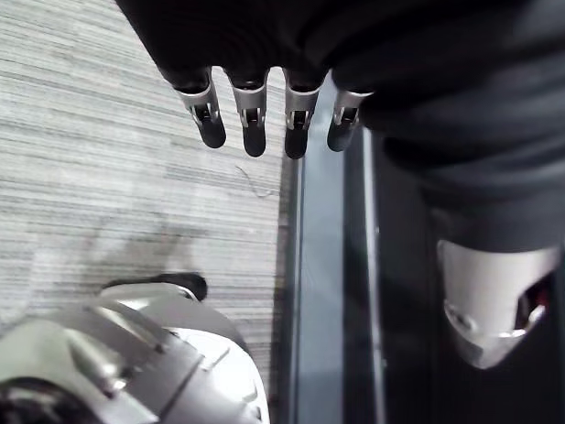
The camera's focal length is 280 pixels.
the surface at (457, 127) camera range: 60 millimetres
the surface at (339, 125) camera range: 142 millimetres
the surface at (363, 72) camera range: 64 millimetres
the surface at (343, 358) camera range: 518 millimetres
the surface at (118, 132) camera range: 566 millimetres
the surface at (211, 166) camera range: 620 millimetres
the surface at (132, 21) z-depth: 71 millimetres
